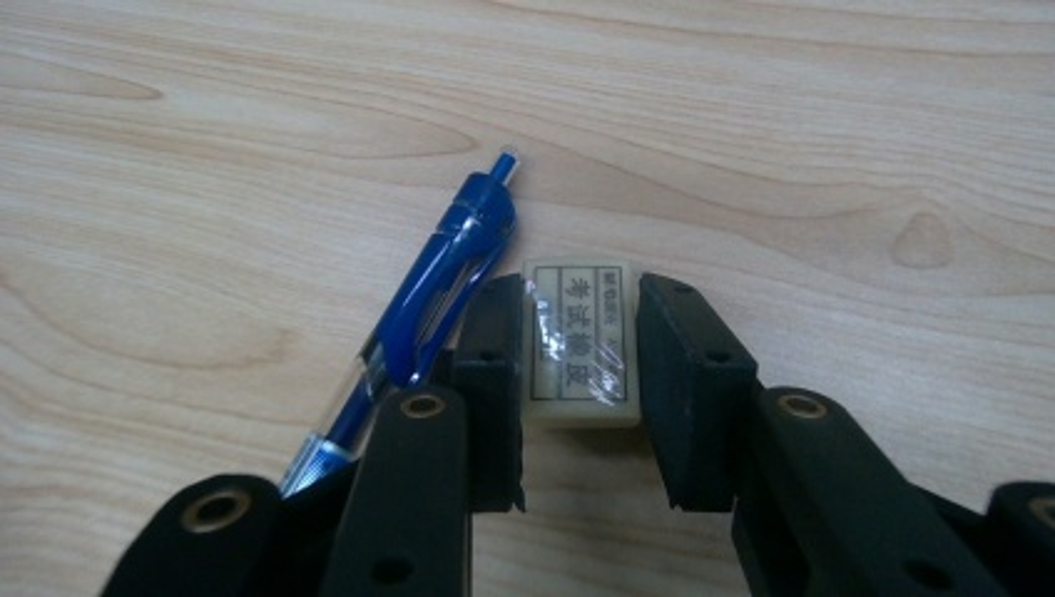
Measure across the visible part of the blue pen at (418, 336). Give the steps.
Physical span ≈ 1.3 cm
Opposite edges: (383, 315), (438, 349)
Apparent span = √((438 − 383)² + (349 − 315)²) = 65 px
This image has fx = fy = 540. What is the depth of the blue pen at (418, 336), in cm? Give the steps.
Depth = focal length × physical span ÷ apparent span = 540 × 1.3 ÷ 65 = 10.8 cm
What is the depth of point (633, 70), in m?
0.14
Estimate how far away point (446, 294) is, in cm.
11.6
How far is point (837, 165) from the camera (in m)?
0.13
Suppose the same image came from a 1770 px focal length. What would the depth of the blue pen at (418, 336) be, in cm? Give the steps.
Depth = focal length × physical span ÷ apparent span = 1770 × 1.3 ÷ 65 = 35.4 cm
